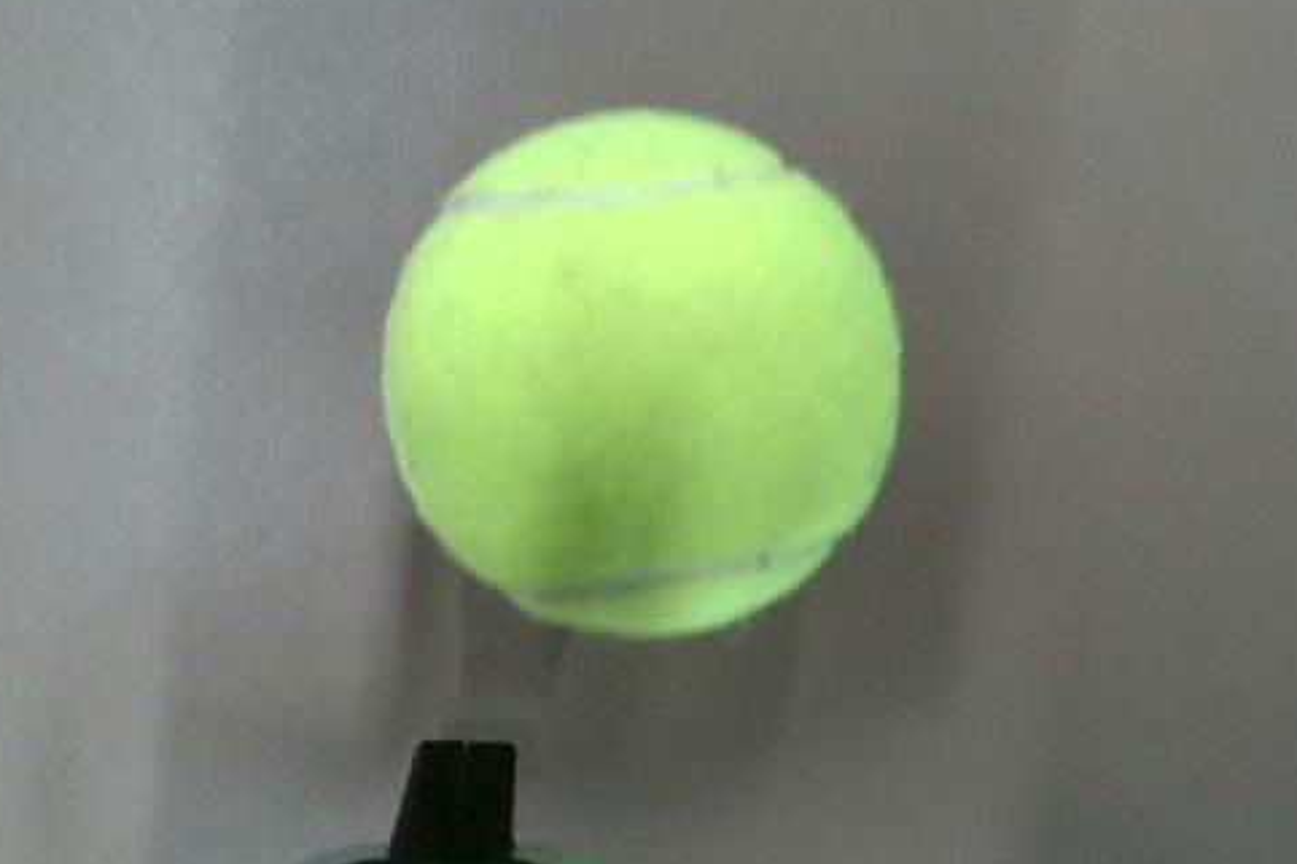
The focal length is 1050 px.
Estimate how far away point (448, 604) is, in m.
0.156
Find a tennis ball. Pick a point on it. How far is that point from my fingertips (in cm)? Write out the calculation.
Where the fingertips would meet: at (462, 801), depth ≈ 16.4 cm
Tennis ball: at (641, 348), depth ≈ 10.6 cm
Ahead = object depth - fingertip depth = 10.6 - 16.4 = -5.8 cm
Right of the fingertips ≈ 2.2 cm
Down from the fingertips ≈ -6.8 cm
Total distance = √(ahead² + right² + down²) = √((-5.8)² + 2.2² + (-6.8)²) = 9.2 cm
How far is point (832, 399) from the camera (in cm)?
11.0
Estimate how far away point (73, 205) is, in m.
0.146
